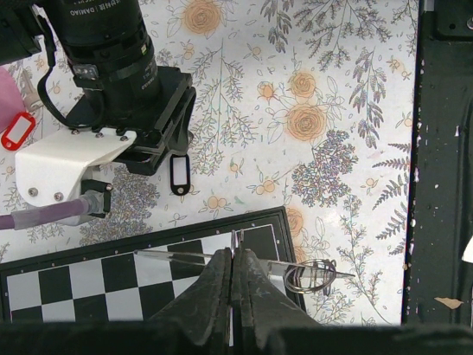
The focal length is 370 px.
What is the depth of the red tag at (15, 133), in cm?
43.2
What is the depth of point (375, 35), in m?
0.393
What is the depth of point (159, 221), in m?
0.398
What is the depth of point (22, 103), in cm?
43.2
